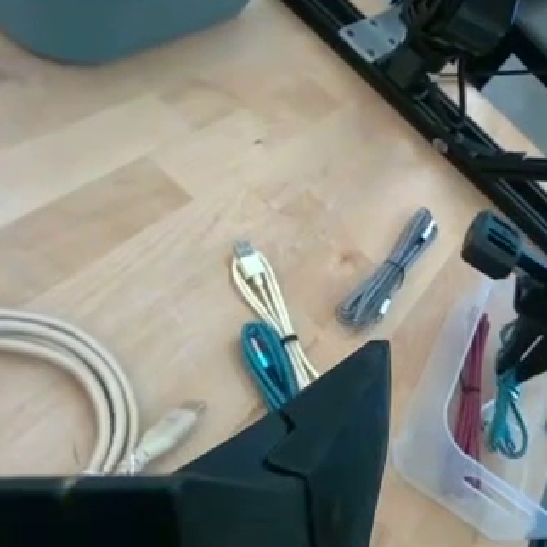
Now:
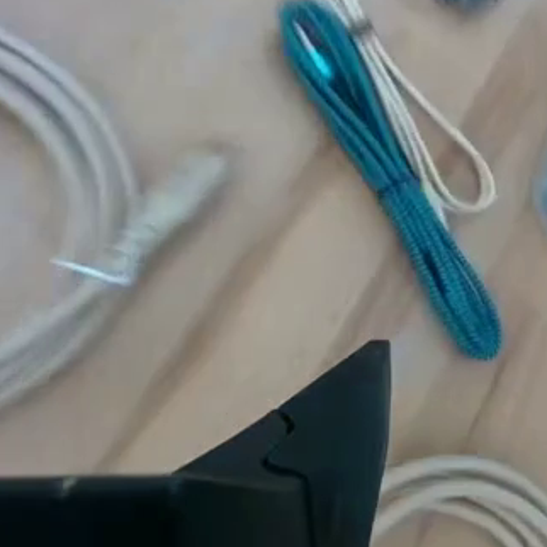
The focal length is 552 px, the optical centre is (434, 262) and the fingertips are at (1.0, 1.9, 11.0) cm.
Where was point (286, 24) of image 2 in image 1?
[244, 335]
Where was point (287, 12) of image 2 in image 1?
[247, 329]
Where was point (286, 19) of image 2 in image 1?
[245, 332]
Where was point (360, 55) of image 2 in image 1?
[287, 354]
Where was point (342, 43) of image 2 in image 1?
[277, 347]
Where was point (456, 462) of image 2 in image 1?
out of view
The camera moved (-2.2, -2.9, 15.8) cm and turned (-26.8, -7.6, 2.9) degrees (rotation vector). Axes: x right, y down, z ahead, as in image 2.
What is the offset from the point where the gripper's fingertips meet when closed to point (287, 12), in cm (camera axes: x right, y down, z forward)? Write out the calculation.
Match in image 1: (247, 329)
Lens distortion: small
Corrected for the turn = (247, 329) rotated by (26.8, 7.6, -2.9) degrees = (316, 73)
Shift in y = 73 - 12 = 61 px
Pixels from centre = 73 - 262 = -189 px
Depth = (focal length * move down - pixels from centre * move ahead) / shift = (552 * (-2.9) - (-189) * 15.8) / 61 = (-1600.8 - (-2986.2)) / 61 = 1385.4 / 61 = 22.7 cm
Right of the camera = (x - centre x) * depth / focal length = (287 - 434) * 22.7 / 552 = -6.0 cm
Down from the camera = (y - centre y) * depth / focal length = (12 - 262) * 22.7 / 552 = -10.3 cm
Offset = (right, down, depth) - fingertips = (-6.0, -10.3, 22.7) - (1.0, 1.9, 11.0) = (-7.0, -12.2, 11.7) cm
Between the fingers? no
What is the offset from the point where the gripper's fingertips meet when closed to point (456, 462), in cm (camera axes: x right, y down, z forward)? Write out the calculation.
Match in image 1: out of view, so can't triangulate
Depth by eye: about 22.1 cm
Right of the camera = (x - centre x) * depth / focal length = (456 - 434) * 22.1 / 552 = 0.9 cm
Down from the camera = (y - centre y) * depth / focal length = (462 - 262) * 22.1 / 552 = 8.0 cm
Offset = (right, down, depth) - fingertips = (0.9, 8.0, 22.1) - (1.0, 1.9, 11.0) = (-0.1, 6.1, 11.1) cm
Between the fingers? no
